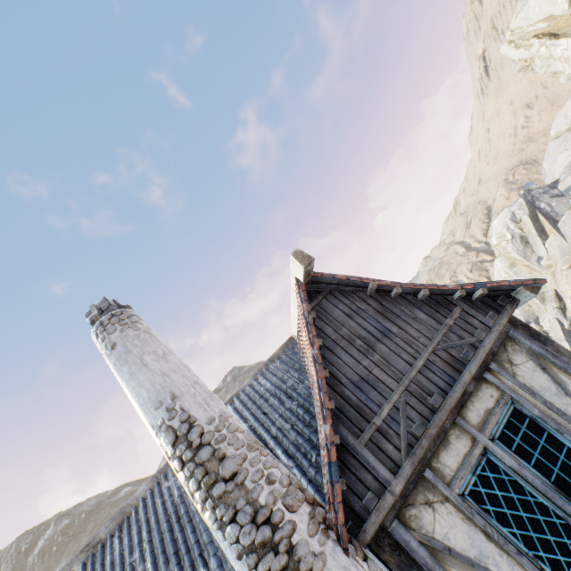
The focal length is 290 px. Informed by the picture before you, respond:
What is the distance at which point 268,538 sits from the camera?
298 cm

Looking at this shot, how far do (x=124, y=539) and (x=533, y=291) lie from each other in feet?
27.5

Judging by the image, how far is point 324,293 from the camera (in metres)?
4.90

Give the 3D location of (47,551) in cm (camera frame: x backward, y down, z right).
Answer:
(-6844, 6384, -5700)

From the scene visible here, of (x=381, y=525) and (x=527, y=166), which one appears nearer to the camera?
(x=381, y=525)

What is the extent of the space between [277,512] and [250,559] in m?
0.49

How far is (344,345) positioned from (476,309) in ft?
7.60

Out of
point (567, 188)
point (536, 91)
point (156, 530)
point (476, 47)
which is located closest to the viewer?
point (156, 530)

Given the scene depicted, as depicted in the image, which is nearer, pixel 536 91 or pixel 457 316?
pixel 457 316

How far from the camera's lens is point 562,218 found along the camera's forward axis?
76.2 ft

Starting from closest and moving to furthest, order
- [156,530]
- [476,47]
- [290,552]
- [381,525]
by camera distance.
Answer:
[290,552] < [381,525] < [156,530] < [476,47]

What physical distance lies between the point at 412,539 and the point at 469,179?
7991cm

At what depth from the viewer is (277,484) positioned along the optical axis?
3.33 meters

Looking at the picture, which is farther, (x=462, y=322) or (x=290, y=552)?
(x=462, y=322)

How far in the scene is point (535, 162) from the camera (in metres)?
37.8

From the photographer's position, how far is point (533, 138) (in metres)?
41.2

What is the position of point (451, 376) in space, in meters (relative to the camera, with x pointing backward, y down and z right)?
(-4.19, 1.34, 2.43)

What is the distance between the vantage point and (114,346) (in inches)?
167

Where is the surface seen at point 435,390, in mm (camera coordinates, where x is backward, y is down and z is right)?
(-4102, 1506, 2160)

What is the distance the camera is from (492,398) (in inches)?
165

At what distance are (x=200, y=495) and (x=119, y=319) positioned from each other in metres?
2.78

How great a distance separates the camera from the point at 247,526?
3051 millimetres

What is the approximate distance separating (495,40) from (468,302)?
7814cm
